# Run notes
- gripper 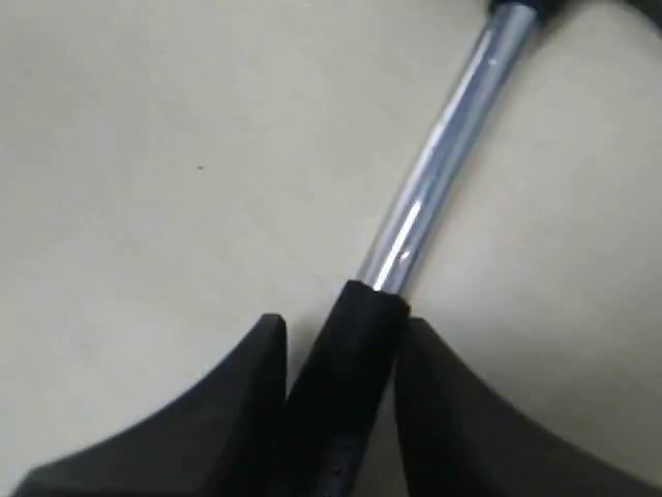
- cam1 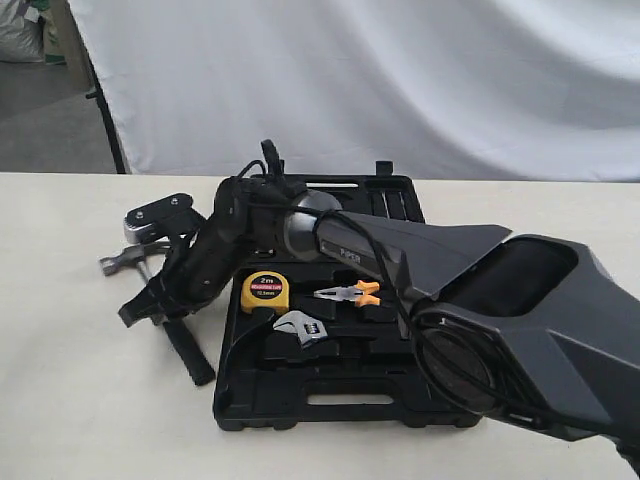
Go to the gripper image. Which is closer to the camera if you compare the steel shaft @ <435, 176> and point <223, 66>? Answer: Depth-wise, of the steel shaft @ <435, 176> and point <223, 66>, the nearer is the steel shaft @ <435, 176>.
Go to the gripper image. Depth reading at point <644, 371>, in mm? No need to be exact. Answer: The camera is separated from point <644, 371> by 111 mm.
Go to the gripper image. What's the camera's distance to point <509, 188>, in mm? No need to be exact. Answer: The camera is separated from point <509, 188> by 126 mm.
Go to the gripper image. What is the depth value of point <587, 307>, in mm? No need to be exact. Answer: The depth of point <587, 307> is 116 mm.
